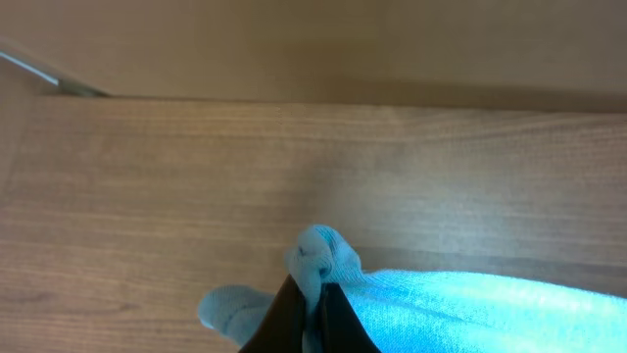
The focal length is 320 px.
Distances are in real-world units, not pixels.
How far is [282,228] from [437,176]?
18.1cm

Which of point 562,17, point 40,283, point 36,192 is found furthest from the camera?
point 36,192

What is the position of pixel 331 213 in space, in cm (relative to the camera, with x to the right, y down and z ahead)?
(1.9, 4.0, 35.4)

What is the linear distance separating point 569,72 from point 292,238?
29.9cm

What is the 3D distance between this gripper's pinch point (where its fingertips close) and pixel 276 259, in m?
0.26

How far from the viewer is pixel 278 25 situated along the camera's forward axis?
0.777 feet

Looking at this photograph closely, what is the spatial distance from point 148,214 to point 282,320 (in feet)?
1.21

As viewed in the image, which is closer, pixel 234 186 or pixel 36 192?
pixel 234 186

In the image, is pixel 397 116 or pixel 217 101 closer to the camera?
pixel 397 116

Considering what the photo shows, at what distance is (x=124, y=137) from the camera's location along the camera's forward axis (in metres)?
0.41

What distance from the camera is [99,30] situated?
0.27m

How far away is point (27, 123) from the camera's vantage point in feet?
1.42

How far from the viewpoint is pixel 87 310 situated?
358mm

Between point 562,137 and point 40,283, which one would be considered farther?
point 40,283

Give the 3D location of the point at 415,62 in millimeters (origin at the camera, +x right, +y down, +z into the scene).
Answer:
(87, -99, 272)

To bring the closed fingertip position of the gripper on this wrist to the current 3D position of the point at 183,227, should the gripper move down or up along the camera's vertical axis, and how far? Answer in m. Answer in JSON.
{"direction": "down", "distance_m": 0.025}

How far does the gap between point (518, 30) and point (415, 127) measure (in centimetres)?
15.6

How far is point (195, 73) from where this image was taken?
33.0cm

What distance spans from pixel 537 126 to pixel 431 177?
0.13 m

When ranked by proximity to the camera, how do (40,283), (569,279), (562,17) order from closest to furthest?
(562,17), (569,279), (40,283)

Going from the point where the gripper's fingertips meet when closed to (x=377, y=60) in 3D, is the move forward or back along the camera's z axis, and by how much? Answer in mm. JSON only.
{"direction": "forward", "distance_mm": 179}

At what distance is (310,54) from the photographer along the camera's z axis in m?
0.27

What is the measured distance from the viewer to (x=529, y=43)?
23.4 cm

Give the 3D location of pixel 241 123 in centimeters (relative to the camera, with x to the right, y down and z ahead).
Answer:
(-9.0, -6.7, 39.5)

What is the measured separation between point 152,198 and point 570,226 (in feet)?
1.52

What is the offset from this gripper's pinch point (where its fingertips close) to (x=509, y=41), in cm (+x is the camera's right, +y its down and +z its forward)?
(14.5, -13.4, 13.8)

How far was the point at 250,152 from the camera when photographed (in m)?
0.38
